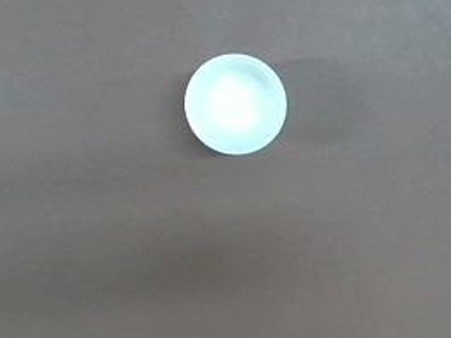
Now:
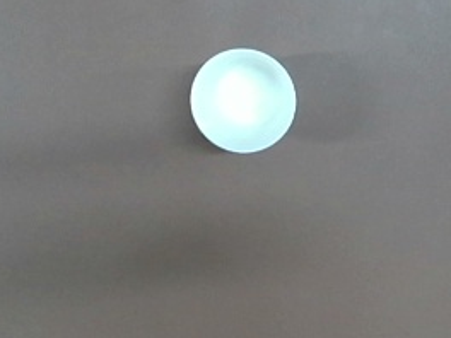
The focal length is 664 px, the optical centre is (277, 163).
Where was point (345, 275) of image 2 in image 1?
[338, 275]
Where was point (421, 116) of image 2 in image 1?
[409, 119]
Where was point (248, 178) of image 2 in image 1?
[242, 181]
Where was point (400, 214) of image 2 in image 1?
[391, 214]
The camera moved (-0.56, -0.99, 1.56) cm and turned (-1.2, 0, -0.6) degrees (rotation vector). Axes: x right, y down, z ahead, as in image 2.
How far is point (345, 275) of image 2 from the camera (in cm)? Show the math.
Match in image 1: (338, 275)
Lens distortion: small
Without the rotation = (338, 275) rotated by (1.2, 0, 0.6) degrees = (337, 261)
Shift in y = 261 - 275 = -14 px
Pixels from centre = 261 - 163 = 98 px
Depth = (focal length * move down - pixels from centre * move ahead) / shift = (664 * (-0.99) - 98 * 1.56) / (-14) = (-657.36 - 152.88) / (-14) = -810.24 / (-14) = 57.9 cm
